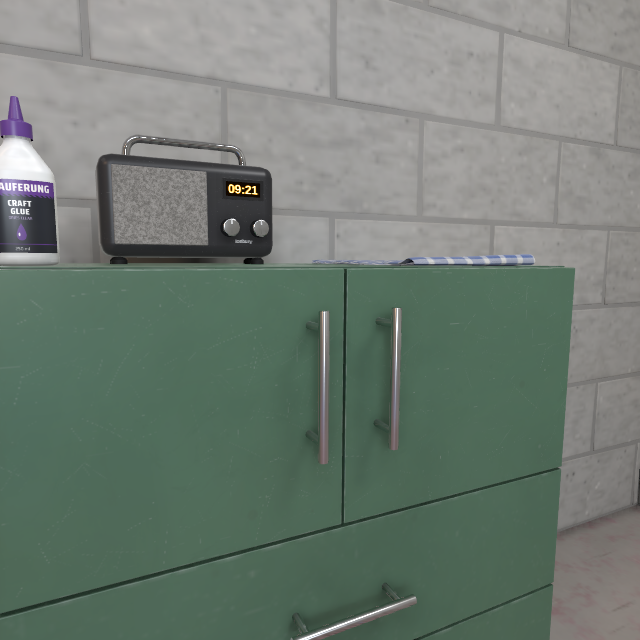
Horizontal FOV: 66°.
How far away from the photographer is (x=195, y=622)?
0.537 metres

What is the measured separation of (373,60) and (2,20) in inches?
25.99

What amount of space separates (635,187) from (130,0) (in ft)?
4.597

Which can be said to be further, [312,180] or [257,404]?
[312,180]

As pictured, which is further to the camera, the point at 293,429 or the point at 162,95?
the point at 162,95

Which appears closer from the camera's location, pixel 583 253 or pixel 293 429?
pixel 293 429

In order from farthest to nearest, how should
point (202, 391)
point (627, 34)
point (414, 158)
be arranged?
point (627, 34), point (414, 158), point (202, 391)

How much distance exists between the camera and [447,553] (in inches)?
27.25

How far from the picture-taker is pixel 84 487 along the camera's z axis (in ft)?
1.544

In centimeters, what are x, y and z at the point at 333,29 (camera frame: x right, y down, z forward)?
(2.7, -57.9, 97.5)

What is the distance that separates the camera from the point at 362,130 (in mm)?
1028

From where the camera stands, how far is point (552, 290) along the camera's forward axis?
2.380 feet

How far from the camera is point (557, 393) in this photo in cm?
75.6

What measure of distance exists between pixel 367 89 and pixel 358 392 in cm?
71.2

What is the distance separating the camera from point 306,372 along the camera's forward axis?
1.843ft

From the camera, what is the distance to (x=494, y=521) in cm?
72.7

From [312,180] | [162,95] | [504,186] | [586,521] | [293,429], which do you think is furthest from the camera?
[586,521]

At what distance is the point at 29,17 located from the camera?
75.4 cm

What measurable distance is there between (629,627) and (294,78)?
1.374m

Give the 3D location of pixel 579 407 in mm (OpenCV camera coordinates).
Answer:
(765, 258, 1444)

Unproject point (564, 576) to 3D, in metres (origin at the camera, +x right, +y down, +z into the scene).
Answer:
(0.630, 0.661, 1.261)

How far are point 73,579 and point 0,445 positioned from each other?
0.501 feet

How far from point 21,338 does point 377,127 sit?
33.00 inches
